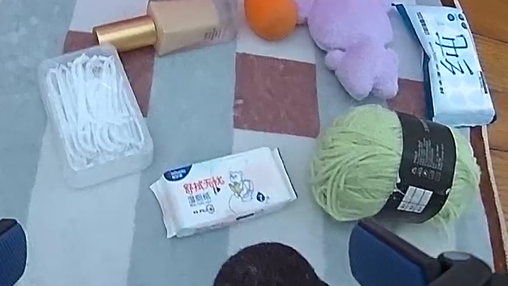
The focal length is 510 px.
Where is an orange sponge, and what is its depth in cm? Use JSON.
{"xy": [271, 13], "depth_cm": 40.1}
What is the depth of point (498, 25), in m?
0.49
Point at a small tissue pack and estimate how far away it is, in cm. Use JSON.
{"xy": [224, 192], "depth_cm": 31.3}
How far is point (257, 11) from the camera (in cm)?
40.6
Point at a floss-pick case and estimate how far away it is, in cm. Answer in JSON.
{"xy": [95, 122], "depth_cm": 32.9}
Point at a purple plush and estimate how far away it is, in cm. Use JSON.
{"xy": [356, 44], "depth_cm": 39.8}
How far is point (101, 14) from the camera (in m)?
0.41
